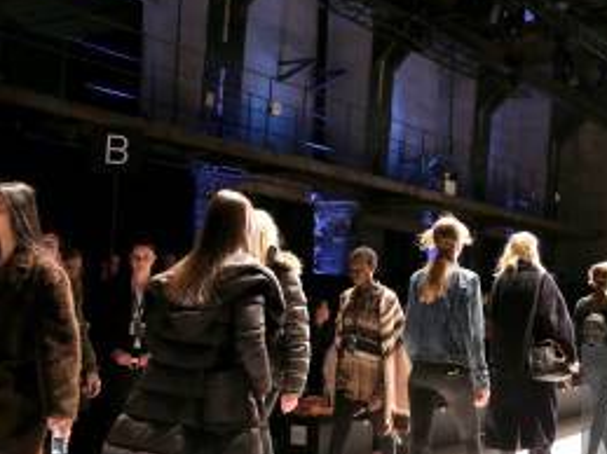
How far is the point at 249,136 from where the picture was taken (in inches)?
532

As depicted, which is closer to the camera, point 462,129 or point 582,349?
point 582,349

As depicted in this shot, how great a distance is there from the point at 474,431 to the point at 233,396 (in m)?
1.81

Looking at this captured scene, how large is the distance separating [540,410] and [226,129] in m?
8.98

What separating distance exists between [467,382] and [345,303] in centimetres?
110

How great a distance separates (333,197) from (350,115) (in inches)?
58.4

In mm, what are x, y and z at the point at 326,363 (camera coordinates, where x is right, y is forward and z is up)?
(164, 6072, -926)

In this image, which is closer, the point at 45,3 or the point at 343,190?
the point at 45,3

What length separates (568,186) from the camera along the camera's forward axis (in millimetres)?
20713

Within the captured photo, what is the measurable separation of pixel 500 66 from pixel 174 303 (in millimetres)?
14211

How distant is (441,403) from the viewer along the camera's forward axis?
4.38 metres

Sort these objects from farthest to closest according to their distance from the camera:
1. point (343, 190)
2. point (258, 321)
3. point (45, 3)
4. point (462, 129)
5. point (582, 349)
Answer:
point (462, 129) > point (343, 190) > point (45, 3) > point (582, 349) > point (258, 321)

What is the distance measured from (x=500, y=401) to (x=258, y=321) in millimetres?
2449

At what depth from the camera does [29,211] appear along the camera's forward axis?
3350 mm

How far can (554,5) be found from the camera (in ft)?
43.8

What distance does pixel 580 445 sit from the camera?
24.4 ft

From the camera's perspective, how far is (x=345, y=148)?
49.7 ft

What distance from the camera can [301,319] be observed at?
3591 mm

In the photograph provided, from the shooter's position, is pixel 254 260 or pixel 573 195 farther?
pixel 573 195

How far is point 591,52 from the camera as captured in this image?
15.0m

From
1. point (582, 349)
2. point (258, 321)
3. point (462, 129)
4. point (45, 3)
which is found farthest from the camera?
point (462, 129)

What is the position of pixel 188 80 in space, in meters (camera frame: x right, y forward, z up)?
(-1.51, 12.65, 1.98)

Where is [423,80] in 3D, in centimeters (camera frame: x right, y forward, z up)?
(229, 1709, 280)
